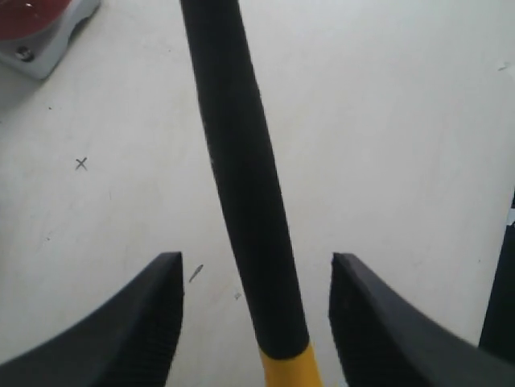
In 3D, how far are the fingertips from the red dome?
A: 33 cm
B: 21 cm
B: 21 cm
